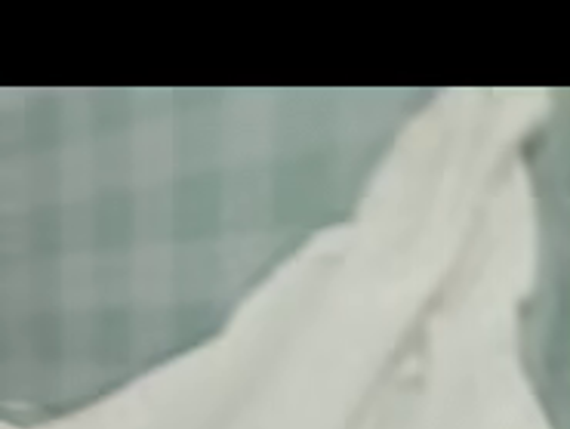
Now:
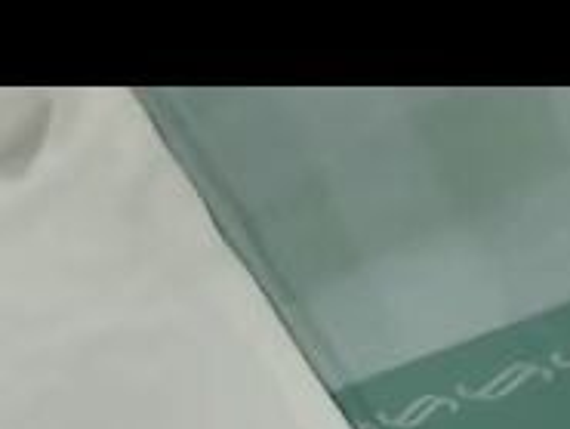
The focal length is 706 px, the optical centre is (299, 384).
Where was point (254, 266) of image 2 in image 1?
out of view
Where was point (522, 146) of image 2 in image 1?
out of view
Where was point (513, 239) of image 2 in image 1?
out of view
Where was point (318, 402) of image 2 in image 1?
out of view
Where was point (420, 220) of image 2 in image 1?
out of view
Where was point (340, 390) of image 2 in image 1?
out of view
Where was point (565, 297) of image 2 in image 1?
out of view
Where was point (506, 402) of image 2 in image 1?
out of view
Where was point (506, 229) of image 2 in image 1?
out of view
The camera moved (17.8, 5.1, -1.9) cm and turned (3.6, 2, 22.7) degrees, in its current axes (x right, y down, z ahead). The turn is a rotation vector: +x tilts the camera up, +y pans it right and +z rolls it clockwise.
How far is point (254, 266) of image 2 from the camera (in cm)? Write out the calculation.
Same point in image 1: out of view, so can't triangulate
Depth ≈ 29.6 cm
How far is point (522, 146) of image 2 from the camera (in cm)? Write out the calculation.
Same point in image 1: out of view, so can't triangulate
Depth ≈ 23.1 cm
